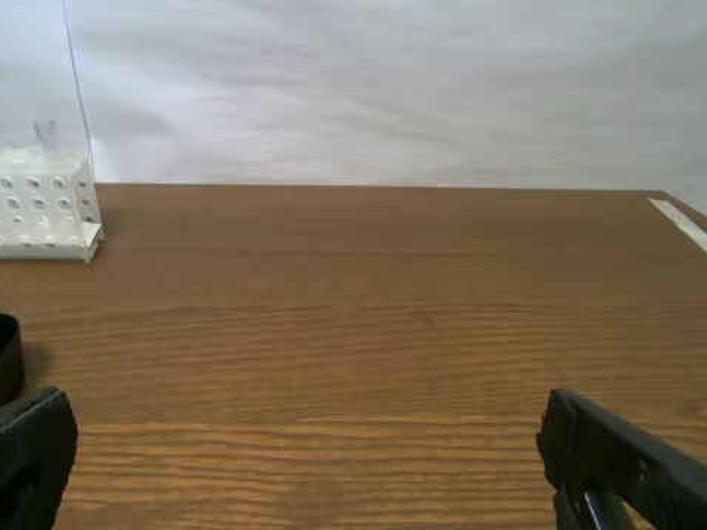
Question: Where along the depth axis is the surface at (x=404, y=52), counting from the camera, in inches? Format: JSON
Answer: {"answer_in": 22.1}

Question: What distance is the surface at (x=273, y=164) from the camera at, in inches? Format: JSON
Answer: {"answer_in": 23.9}

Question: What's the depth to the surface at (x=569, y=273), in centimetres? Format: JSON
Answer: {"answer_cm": 50.3}

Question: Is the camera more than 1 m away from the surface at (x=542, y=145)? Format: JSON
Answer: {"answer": false}

